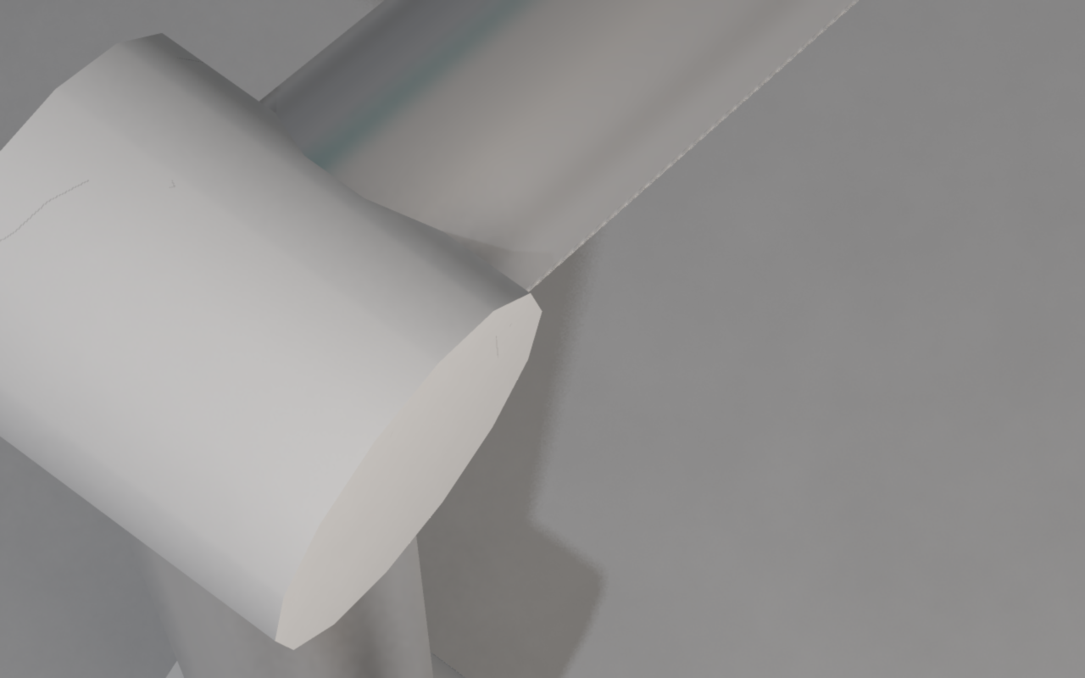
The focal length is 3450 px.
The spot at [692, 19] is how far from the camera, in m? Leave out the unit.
0.788
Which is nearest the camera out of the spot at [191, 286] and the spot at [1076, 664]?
spot at [191, 286]
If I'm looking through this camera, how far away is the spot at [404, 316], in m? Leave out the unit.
0.719
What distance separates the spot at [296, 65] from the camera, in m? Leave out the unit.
1.468
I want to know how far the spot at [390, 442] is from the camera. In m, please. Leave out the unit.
0.720
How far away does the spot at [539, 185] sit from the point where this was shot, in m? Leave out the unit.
0.767
